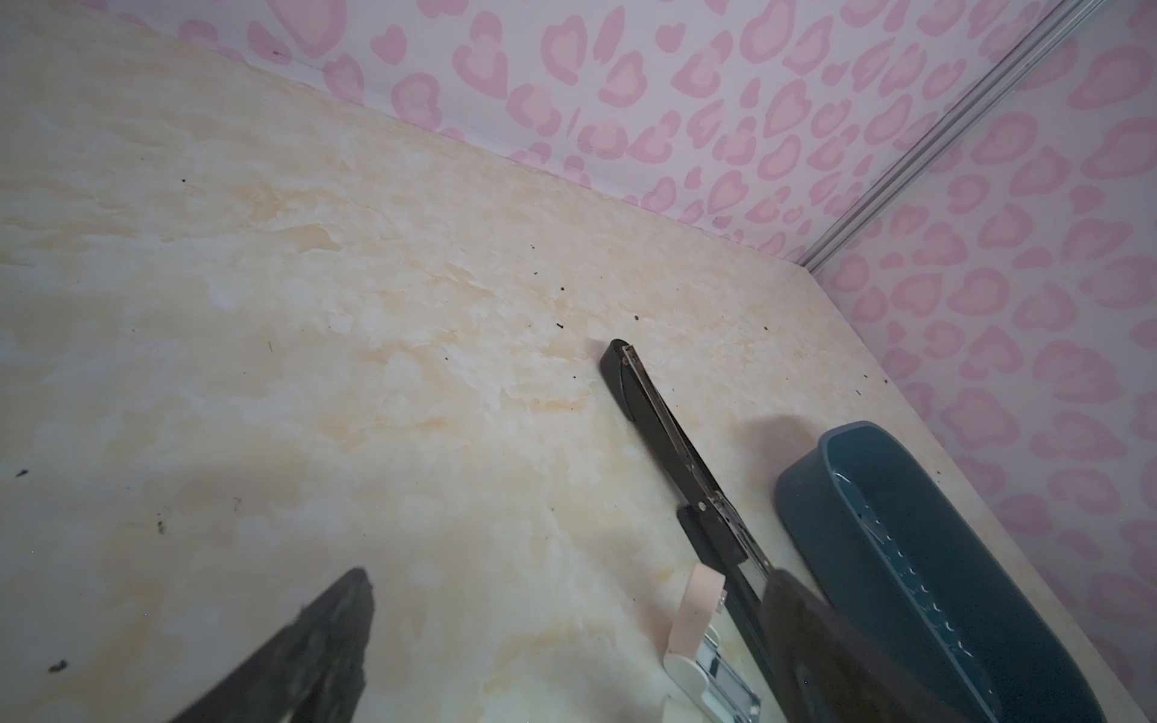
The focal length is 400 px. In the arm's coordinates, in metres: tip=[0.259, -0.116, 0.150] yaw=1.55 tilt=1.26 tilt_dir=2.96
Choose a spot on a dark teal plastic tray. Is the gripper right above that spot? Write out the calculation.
Dark teal plastic tray: pixel (841, 518)
Going straight down, the gripper lands at: (423, 682)
Gap right in the image ≈ 0.280 m
Gap up in the image ≈ 0.098 m
Image right, in the arm's axes = (cos(yaw), sin(yaw)) = (cos(1.55), sin(1.55)) = (0.021, 1.000)
Image up, in the arm's axes = (-sin(yaw), cos(yaw)) = (-1.000, 0.021)
Move = gap right × image right + gap up × image up = 0.280 × (0.021, 1.000) + 0.098 × (-1.000, 0.021) = (-0.092, 0.282) m
New position = tip + move = (0.259, -0.116) + (-0.092, 0.282) = (0.167, 0.166) m
Length of the move = √((-0.092)² + 0.282²) = 0.297 m
Lined up (within 0.02 m)? 0.297 ≥ 0.02, so no
